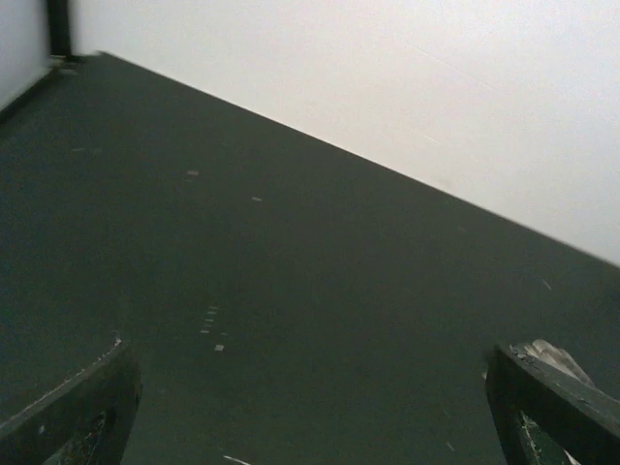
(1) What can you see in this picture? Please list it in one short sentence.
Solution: A dark, scuffed flat surface, a pale wall behind it, two dark gripper fingers, and a pale crumpled-looking item partly hidden by the right finger.
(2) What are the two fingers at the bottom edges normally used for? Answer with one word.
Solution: Grasping
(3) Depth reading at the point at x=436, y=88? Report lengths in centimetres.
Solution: approximately 55.5cm
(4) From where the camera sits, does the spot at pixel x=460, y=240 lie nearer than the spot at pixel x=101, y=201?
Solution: no
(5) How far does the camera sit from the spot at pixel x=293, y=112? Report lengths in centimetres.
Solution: approximately 60.4cm
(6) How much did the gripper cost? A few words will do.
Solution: The photo can't tell me that.
